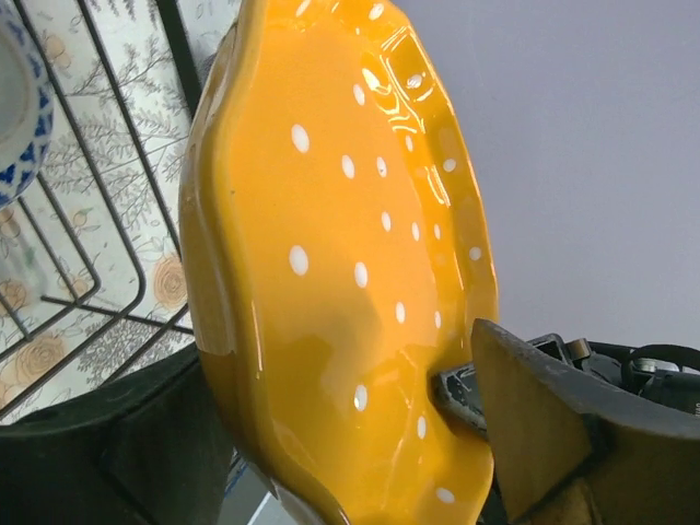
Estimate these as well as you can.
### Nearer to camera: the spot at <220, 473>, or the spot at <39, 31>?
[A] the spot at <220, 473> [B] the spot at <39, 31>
A

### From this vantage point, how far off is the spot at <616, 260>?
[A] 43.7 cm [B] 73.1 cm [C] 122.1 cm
B

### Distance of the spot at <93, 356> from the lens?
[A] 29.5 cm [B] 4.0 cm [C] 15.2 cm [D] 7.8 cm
A

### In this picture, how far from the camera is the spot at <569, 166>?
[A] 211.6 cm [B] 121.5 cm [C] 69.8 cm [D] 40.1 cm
C

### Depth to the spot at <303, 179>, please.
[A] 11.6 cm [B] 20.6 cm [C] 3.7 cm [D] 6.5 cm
A

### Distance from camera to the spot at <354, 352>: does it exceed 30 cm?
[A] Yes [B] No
B

